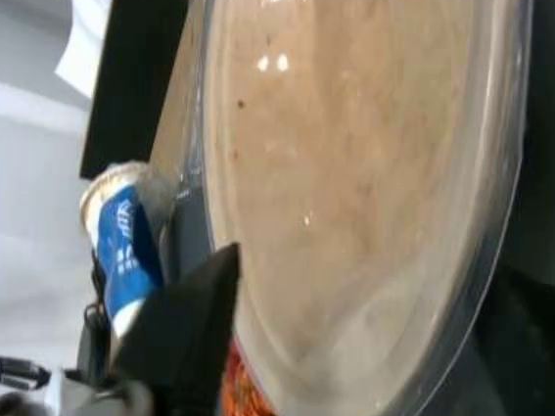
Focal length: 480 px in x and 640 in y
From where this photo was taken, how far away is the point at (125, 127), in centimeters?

61.3 cm

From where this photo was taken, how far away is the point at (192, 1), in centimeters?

55.5 cm

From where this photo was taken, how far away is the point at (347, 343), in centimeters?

12.8 cm

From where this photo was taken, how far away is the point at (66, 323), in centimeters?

89.5 cm

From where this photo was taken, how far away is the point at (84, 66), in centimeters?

62.6 cm

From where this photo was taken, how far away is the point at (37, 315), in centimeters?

86.8 cm

